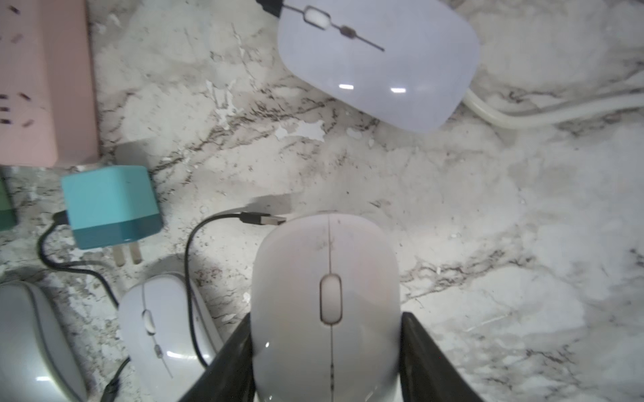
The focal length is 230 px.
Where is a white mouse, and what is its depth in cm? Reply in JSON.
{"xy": [296, 316], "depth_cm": 7.0}
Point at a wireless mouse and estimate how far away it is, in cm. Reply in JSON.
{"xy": [390, 56], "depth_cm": 11.7}
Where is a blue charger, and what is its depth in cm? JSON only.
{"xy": [112, 208], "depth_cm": 13.3}
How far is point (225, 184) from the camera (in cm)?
15.5
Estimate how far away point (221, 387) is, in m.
0.066
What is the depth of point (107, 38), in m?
0.146
